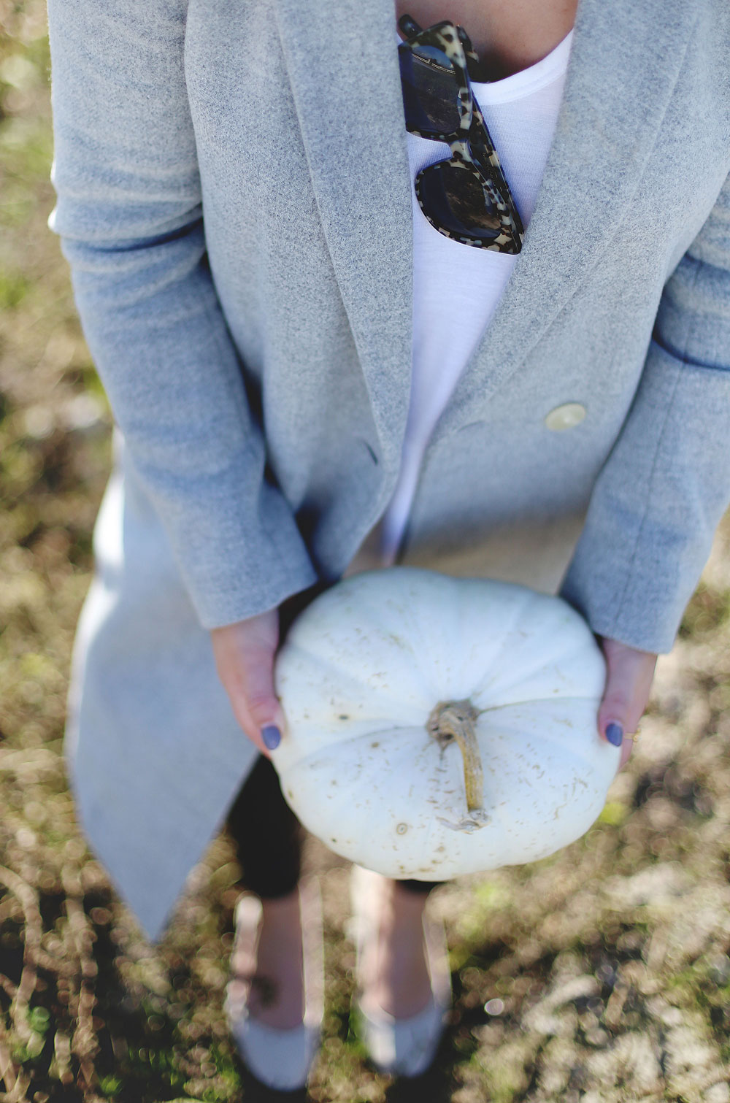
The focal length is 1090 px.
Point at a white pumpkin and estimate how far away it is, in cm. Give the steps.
Position in the image: (440, 723)
Opposite edges: (274, 683), (615, 762)
Span in the image = √((615 − 274)² + (762 − 683)²) = 350 px
Actual span ≈ 24.9 cm
Depth = focal length × actual span / span in the image = 1090 × 24.9 / 350 = 77.5 cm
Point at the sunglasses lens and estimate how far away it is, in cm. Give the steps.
Position in the image: (429, 90)
Opposite edges: (417, 45), (440, 133)
Span in the image = √((440 − 417)² + (133 − 45)²) = 91 px
Actual span ≈ 5.0 cm
Depth = focal length × actual span / span in the image = 1090 × 5.0 / 91 = 59.9 cm
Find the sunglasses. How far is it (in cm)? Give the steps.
Position in the image: (462, 126)
Opposite edges: (409, 15), (486, 247)
Span in the image = √((486 − 409)² + (247 − 15)²) = 244 px
Actual span ≈ 13.9 cm
Depth = focal length × actual span / span in the image = 1090 × 13.9 / 244 = 62.1 cm
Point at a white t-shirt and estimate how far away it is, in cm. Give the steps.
Position in the image: (469, 269)
Opposite edges: (385, 565), (570, 31)
Span in the image = √((570 − 385)² + (565 − 31)²) = 565 px
Actual span ≈ 35.1 cm
Depth = focal length × actual span / span in the image = 1090 × 35.1 / 565 = 67.7 cm
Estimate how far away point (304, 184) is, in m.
0.629
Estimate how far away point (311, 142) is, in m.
0.609
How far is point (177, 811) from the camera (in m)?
0.973
